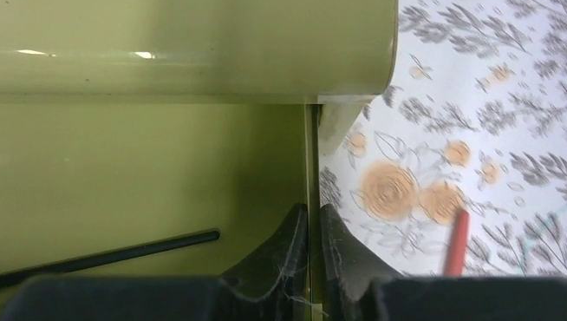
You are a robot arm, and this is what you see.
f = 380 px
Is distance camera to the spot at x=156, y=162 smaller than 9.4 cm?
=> no
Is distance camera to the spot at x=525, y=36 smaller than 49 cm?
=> yes
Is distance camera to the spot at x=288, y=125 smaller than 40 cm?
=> yes
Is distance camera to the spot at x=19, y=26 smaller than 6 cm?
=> no
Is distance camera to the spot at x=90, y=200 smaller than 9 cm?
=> no
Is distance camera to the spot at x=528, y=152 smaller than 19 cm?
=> no
